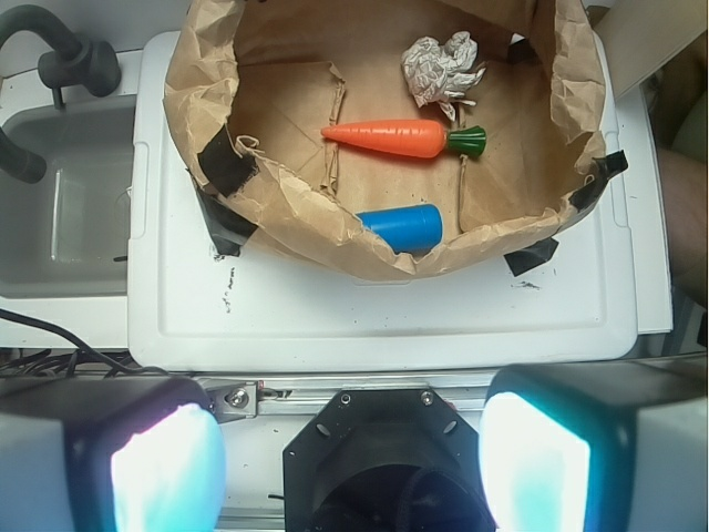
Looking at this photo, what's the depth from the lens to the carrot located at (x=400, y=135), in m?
around 0.281 m
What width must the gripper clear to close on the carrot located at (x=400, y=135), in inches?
around 1.1 in
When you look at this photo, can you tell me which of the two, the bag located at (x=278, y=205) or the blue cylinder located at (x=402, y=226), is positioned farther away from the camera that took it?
the blue cylinder
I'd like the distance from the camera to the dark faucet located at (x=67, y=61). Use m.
around 0.303 m
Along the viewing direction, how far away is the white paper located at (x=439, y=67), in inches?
around 10.1 in
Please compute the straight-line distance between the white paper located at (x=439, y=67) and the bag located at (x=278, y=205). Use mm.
around 174 mm
